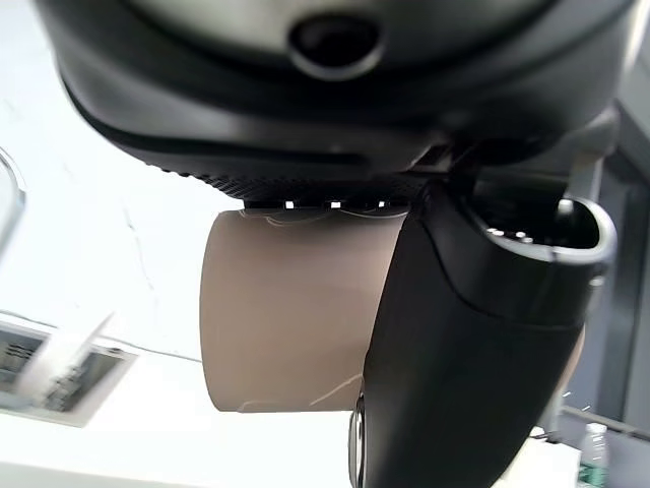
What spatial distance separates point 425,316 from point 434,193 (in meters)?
0.025

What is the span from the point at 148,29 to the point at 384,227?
0.075 m

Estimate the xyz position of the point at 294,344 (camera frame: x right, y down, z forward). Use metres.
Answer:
(-0.013, 0.025, 0.090)

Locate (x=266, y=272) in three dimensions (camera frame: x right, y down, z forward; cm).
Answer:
(-2.2, 0.5, 9.2)

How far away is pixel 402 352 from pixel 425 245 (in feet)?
0.077

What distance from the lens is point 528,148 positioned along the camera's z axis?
5.4cm

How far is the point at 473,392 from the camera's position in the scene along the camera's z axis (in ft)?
0.199

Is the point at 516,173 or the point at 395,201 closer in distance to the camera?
the point at 516,173

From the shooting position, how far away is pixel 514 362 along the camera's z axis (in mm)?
57

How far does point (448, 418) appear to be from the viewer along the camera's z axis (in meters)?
0.063

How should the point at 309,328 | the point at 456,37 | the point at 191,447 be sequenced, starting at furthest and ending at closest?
the point at 191,447
the point at 309,328
the point at 456,37

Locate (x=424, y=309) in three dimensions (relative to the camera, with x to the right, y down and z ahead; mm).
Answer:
(17, 10, 62)

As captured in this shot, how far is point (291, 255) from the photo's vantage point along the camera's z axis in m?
0.095

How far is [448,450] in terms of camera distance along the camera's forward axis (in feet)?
0.217

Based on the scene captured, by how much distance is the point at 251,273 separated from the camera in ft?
0.302

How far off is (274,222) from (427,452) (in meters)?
0.074

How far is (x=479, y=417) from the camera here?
0.062 meters

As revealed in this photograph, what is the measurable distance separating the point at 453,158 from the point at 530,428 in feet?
0.186

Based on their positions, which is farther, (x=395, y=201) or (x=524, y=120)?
(x=395, y=201)

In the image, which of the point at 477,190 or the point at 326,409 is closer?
the point at 477,190

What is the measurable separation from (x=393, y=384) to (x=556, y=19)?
0.224 ft

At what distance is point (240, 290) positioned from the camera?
9.1cm

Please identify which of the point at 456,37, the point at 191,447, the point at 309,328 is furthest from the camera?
the point at 191,447
